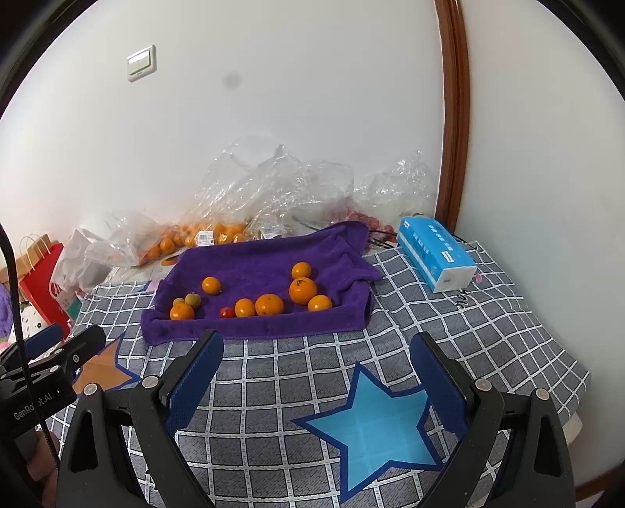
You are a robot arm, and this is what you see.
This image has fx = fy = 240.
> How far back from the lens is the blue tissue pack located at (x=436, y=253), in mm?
The blue tissue pack located at (x=436, y=253) sits 358 mm from the camera.
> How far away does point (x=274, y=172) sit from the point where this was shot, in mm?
Measured from the camera, point (x=274, y=172) is 509 mm away.
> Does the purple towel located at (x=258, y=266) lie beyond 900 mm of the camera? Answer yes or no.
no
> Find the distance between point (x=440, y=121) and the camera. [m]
Along the camera's viewing axis, point (x=440, y=121) is 0.500 m out.
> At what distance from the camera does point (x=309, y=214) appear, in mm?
Seen from the camera, point (x=309, y=214) lies at a depth of 482 mm.
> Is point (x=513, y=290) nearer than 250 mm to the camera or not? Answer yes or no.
no
